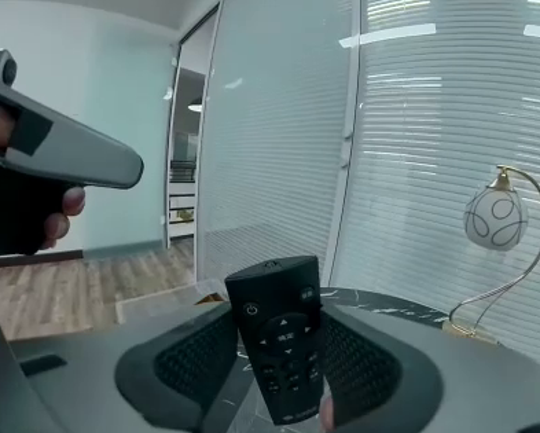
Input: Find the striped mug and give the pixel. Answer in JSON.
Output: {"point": null}
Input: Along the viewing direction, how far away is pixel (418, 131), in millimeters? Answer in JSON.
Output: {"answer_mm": 490}
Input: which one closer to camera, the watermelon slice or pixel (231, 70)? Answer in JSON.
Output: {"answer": null}
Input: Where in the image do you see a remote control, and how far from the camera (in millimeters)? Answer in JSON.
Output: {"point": [279, 338], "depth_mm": 89}
